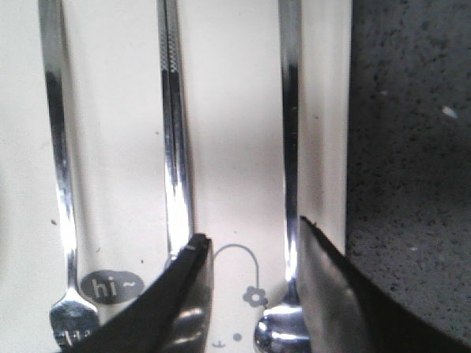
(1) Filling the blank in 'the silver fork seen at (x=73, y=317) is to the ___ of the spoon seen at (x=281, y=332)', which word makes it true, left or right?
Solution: left
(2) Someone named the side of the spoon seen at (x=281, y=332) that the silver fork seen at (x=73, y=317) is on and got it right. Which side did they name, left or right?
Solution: left
